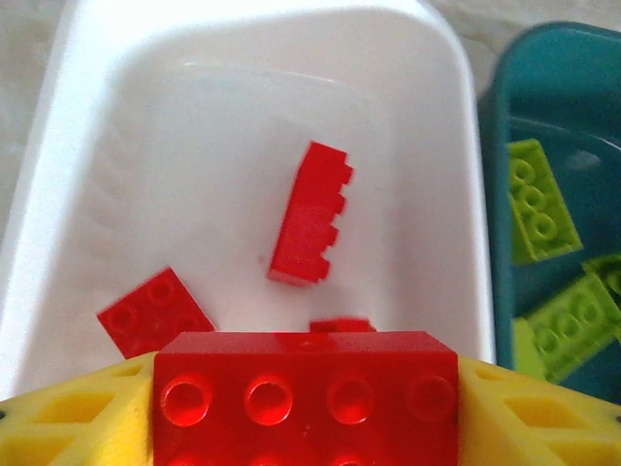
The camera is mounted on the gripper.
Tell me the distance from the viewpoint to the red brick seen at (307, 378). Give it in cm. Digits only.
7.6

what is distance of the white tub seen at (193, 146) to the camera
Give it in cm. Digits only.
19.9

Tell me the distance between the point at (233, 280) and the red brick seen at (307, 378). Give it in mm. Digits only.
118

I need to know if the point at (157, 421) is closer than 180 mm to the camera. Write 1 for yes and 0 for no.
1

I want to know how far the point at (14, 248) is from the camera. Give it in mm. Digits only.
115

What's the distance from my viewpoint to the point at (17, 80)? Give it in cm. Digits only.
19.6

